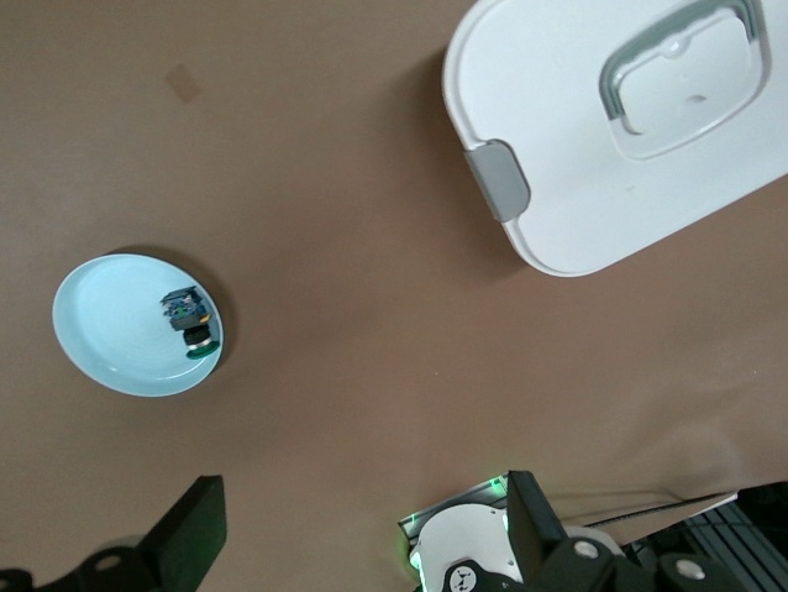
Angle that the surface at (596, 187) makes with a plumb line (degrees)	89
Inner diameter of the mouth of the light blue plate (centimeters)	17.3
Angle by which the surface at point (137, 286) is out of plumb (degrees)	89
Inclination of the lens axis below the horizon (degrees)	66
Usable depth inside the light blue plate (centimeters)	1.5
